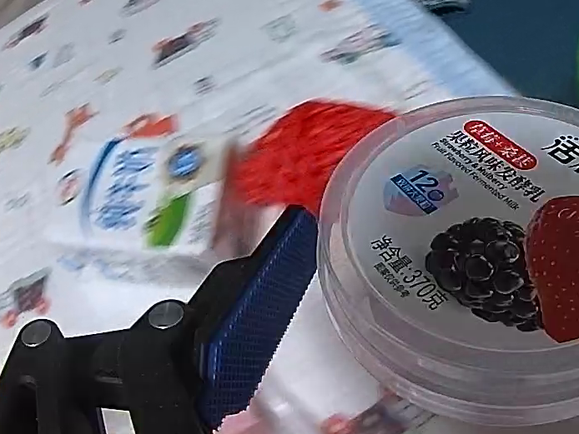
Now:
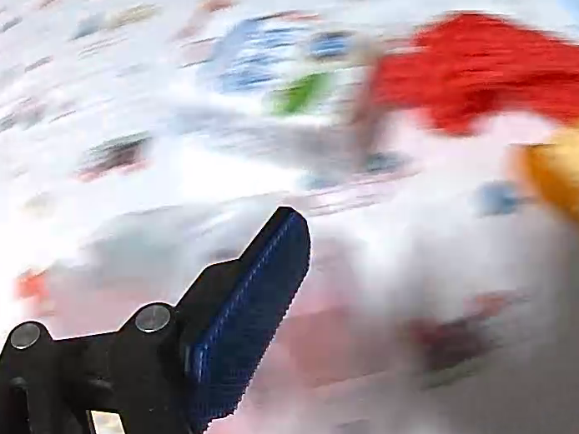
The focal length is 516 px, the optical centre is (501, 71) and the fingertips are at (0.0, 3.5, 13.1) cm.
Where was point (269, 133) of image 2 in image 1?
[151, 263]
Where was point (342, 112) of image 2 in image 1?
[204, 236]
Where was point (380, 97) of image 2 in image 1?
[241, 204]
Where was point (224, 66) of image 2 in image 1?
[96, 199]
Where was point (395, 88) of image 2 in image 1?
[256, 194]
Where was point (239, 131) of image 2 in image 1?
[125, 263]
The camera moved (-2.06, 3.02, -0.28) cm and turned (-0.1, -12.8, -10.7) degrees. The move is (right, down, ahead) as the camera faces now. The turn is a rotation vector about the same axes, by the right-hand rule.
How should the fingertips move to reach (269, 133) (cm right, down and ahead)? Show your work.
Match in image 1: (151, 263)
Lens distortion: too large to triangulate
Estimated depth ≈ 20.9 cm
Right of the camera ≈ -10.2 cm
Down from the camera ≈ 2.8 cm
From the fingertips = (right, down, depth) - fingertips = (-10.2, 2.8, 20.9) - (0.0, 3.5, 13.1) = (-10.2, -0.7, 7.8) cm
Between the fingers? no
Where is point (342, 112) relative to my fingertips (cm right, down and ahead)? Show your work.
Match in image 1: (204, 236)
Lens distortion: too large to triangulate
Estimated depth ≈ 20.7 cm
Right of the camera ≈ -6.6 cm
Down from the camera ≈ 1.7 cm
From the fingertips = (right, down, depth) - fingertips = (-6.6, 1.7, 20.7) - (0.0, 3.5, 13.1) = (-6.6, -1.8, 7.6) cm
Between the fingers? no
